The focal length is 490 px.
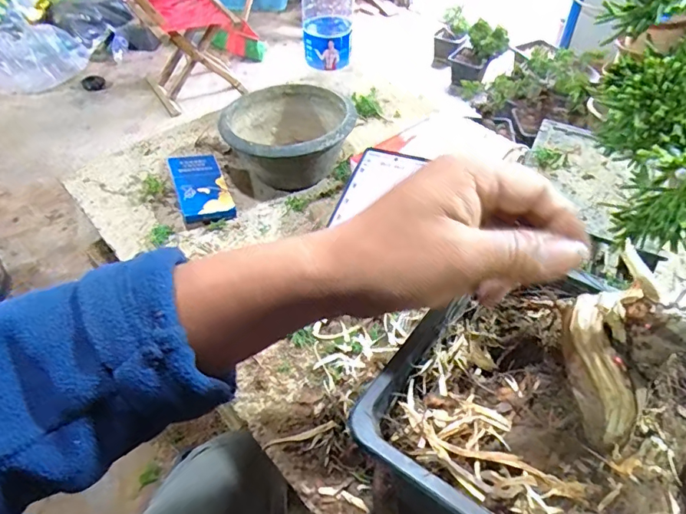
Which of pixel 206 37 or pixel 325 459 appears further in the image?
pixel 206 37

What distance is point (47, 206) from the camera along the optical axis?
1.483 meters

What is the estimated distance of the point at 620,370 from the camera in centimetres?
22.5

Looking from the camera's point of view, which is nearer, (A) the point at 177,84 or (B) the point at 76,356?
(B) the point at 76,356

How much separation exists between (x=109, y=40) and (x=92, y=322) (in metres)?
1.919

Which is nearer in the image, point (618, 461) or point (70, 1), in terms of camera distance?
point (618, 461)

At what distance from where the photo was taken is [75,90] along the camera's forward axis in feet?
5.630

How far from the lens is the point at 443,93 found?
6.359 feet

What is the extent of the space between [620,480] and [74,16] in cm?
203.9

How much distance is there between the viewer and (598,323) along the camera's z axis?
0.777ft

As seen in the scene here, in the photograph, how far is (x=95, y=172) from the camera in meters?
0.584

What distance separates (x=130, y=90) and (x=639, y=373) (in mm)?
1887

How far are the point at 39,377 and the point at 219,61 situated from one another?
173.5 centimetres

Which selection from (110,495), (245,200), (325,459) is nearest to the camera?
(325,459)

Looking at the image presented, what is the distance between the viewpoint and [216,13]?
5.588ft

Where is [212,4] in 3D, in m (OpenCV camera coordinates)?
(-0.457, -0.882, 1.698)

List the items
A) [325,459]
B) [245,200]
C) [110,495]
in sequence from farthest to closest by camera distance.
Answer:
1. [110,495]
2. [245,200]
3. [325,459]

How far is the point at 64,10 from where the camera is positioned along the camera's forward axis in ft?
5.490

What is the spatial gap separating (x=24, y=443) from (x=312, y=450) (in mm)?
196

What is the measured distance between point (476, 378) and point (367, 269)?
0.107 meters

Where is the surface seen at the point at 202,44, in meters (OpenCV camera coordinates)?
(-0.476, -0.718, 1.647)

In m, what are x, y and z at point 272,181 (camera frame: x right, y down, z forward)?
(-0.079, -0.085, 0.545)

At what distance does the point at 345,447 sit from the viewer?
36.1 centimetres
